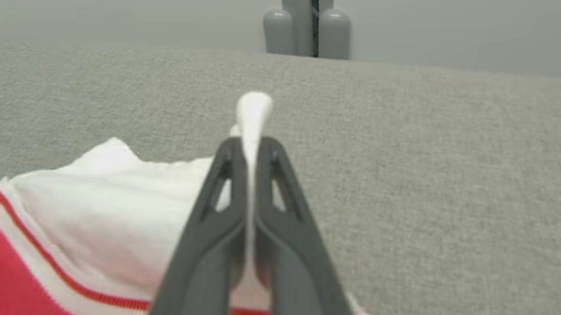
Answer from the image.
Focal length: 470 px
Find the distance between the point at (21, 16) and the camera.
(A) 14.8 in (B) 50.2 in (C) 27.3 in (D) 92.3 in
(C)
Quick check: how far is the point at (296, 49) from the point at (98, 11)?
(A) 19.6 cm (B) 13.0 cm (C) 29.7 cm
(C)
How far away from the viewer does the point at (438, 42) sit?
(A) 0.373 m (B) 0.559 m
(B)
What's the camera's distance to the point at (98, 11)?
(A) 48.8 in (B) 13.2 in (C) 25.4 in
(C)
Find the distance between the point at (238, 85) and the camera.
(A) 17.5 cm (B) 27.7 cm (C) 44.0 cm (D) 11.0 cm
(B)
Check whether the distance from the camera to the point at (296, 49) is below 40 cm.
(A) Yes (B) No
(B)
